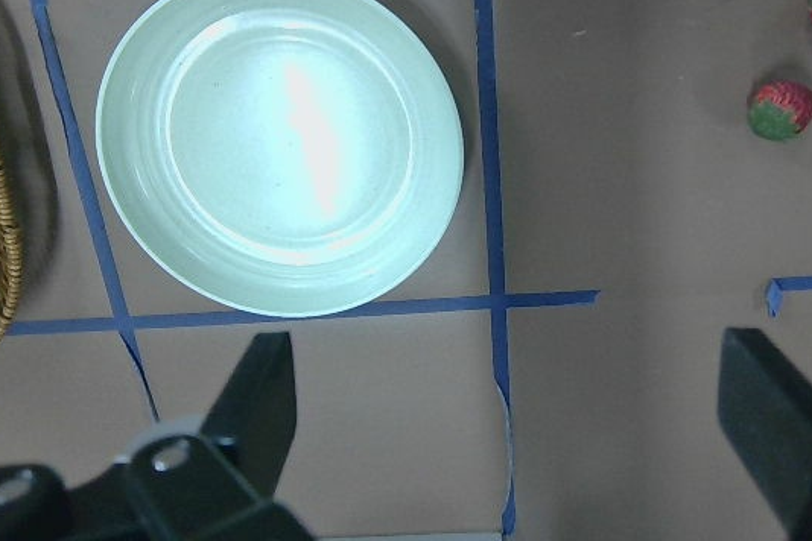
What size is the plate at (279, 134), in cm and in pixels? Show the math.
Actual span ≈ 19.6 cm
Edge pixels: (147, 10), (411, 273)
Span in the image = √((411 - 147)² + (273 - 10)²) = 373 px
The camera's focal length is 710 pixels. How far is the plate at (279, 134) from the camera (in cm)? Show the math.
Depth = focal length · actual span / span in the image = 710 · 19.6 / 373 = 37.3 cm
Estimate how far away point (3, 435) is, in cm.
48.4
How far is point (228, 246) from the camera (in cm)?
41.8
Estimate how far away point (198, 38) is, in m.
0.375
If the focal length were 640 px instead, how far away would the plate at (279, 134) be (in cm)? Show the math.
Depth = focal length · actual span / span in the image = 640 · 19.6 / 373 = 33.6 cm
